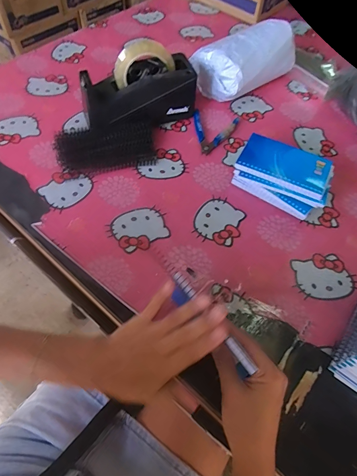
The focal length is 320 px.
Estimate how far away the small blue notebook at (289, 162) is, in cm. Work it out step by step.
Edges: (242, 150), (329, 183)
Real size ≈ 14.2 cm
Size in the image = √((329 - 242)² + (183 - 150)²) = 93 px
Depth = focal length · real size / size in the image = 320 · 14.2 / 93 = 48.9 cm
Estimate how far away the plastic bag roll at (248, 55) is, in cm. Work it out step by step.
Edges: (196, 82), (293, 40)
Real size ≈ 21.4 cm
Size in the image = √((293 - 196)² + (82 - 40)²) = 106 px
Depth = focal length · real size / size in the image = 320 · 21.4 / 106 = 64.6 cm
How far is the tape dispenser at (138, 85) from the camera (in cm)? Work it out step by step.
Edges: (79, 83), (196, 83)
Real size ≈ 20.6 cm
Size in the image = 196 - 79 = 117 px
Depth = focal length · real size / size in the image = 320 · 20.6 / 117 = 56.3 cm
